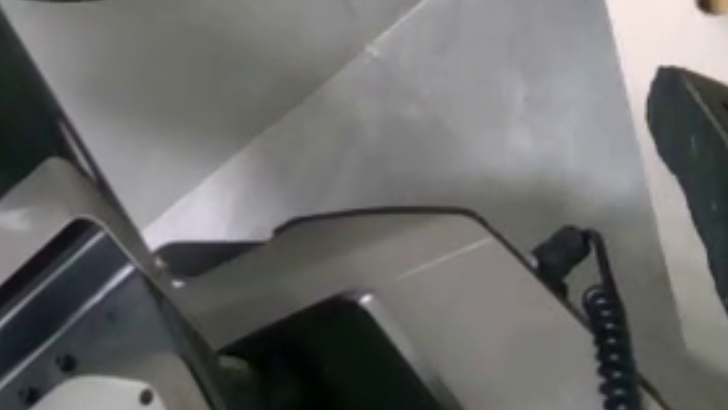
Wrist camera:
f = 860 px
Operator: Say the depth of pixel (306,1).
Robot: 900 mm
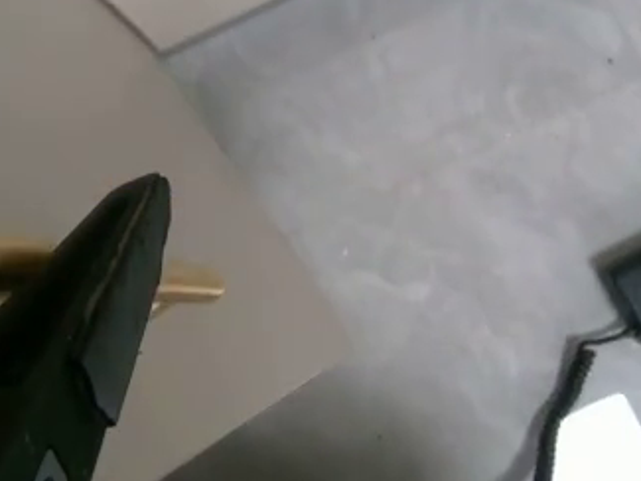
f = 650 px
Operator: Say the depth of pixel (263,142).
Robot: 777 mm
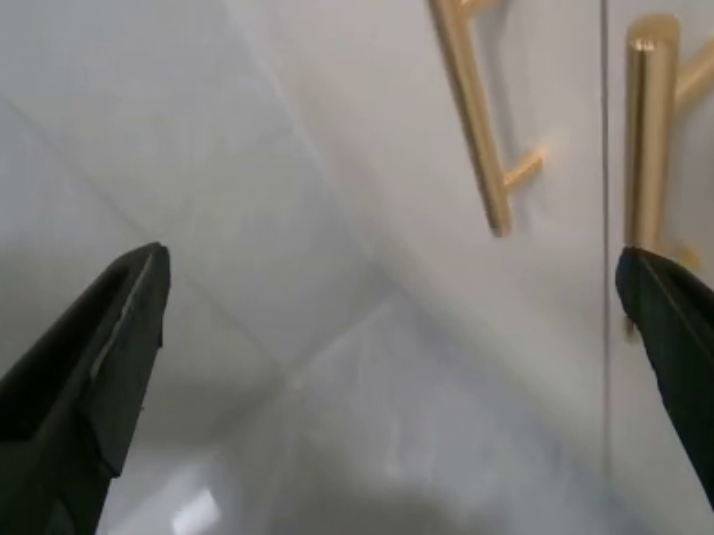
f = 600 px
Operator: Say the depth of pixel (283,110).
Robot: 641 mm
